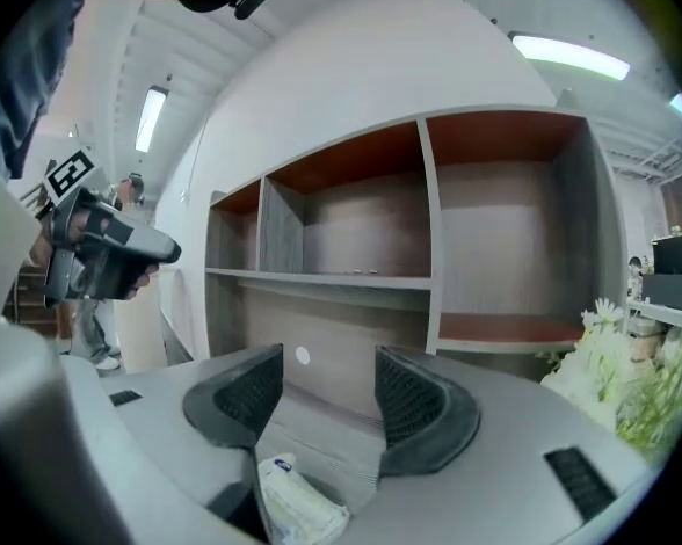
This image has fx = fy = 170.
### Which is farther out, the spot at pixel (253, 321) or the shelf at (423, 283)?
Probably the spot at pixel (253, 321).

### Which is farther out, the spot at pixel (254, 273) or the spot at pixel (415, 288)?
Probably the spot at pixel (254, 273).

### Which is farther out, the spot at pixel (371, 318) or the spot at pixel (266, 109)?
Probably the spot at pixel (266, 109).

